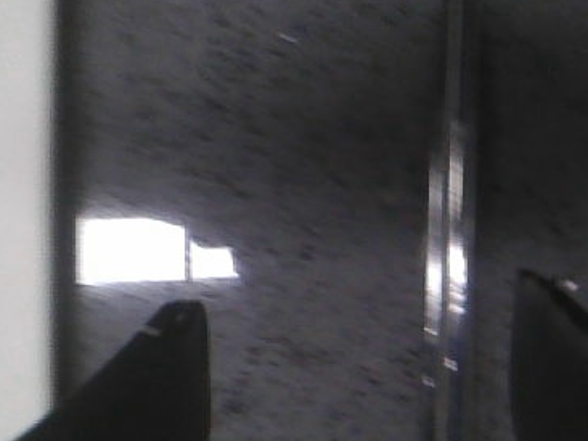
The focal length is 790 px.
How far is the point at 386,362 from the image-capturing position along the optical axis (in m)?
0.226

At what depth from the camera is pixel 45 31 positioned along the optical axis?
20.2 cm

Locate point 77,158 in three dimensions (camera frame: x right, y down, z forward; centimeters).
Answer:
(-5.6, -1.6, 21.2)

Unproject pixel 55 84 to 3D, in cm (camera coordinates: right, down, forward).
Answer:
(-6.2, -3.5, 20.8)

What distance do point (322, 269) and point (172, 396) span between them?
12.3 cm

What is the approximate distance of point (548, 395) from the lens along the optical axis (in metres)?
0.101

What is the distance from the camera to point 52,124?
21.0 cm

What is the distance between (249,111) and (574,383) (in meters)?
0.136

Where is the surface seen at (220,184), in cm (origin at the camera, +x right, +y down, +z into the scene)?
(-2.0, -1.0, 21.4)

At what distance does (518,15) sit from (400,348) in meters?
0.098

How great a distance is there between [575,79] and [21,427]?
17.6 centimetres

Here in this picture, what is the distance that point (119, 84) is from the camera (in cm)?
20.8

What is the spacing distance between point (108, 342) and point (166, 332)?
0.404 ft

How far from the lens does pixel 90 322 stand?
220mm

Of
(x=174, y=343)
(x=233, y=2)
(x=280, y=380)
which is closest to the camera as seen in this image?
(x=174, y=343)

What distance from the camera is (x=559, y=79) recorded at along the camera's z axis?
0.693ft

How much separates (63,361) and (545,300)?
0.493 ft

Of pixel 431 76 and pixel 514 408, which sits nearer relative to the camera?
pixel 514 408

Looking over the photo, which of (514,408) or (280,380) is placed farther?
(280,380)

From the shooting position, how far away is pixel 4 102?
20.7 centimetres

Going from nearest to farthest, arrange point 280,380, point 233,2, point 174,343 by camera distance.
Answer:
point 174,343 < point 233,2 < point 280,380

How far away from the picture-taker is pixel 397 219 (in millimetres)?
218

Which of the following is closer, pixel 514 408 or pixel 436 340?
pixel 514 408
